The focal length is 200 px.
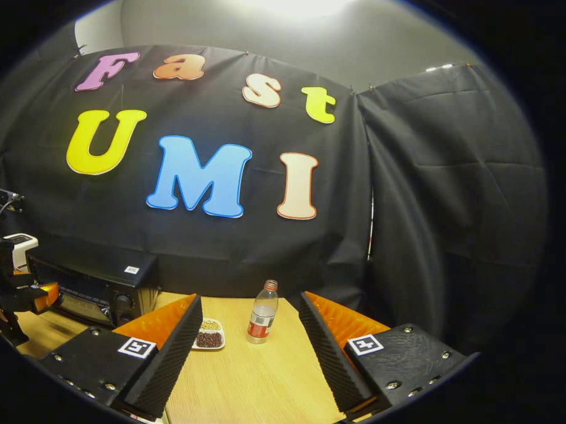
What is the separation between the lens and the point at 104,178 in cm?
45.7

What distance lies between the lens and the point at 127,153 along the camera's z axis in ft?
1.612

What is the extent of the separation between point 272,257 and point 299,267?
0.413 ft

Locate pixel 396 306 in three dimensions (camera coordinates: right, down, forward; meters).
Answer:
(0.527, 0.462, 0.684)

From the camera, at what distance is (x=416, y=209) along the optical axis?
0.730 m

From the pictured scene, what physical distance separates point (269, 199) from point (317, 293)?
48.9cm

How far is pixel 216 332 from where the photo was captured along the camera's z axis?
0.402 metres

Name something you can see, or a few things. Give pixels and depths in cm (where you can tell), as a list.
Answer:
- clear plastic bottle (263, 312)
- dish (207, 336): 37.5 cm
- oven (98, 287): 23.6 cm

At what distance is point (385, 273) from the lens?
2.561ft

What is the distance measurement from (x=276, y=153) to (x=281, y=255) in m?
0.434

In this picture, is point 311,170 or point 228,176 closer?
point 228,176

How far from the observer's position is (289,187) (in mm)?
742

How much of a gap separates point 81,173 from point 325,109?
1124mm

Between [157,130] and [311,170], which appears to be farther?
[311,170]

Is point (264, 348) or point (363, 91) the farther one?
point (363, 91)

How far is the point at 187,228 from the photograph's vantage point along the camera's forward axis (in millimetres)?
585

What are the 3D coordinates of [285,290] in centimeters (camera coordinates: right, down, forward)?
(2.0, 34.7, 72.4)

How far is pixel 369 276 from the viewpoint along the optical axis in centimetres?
83.9
